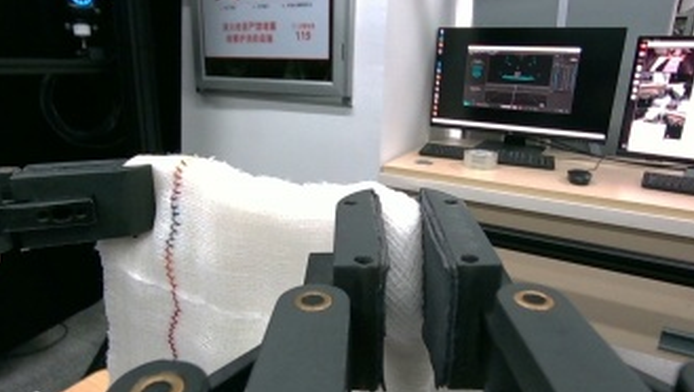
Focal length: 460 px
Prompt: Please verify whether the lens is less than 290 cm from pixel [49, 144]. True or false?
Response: true

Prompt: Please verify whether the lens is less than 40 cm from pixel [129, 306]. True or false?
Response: true

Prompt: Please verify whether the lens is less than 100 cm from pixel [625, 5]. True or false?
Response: false

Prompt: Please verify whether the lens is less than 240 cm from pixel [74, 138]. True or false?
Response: true

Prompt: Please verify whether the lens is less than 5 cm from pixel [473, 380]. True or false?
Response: false

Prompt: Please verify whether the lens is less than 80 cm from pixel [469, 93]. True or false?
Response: false

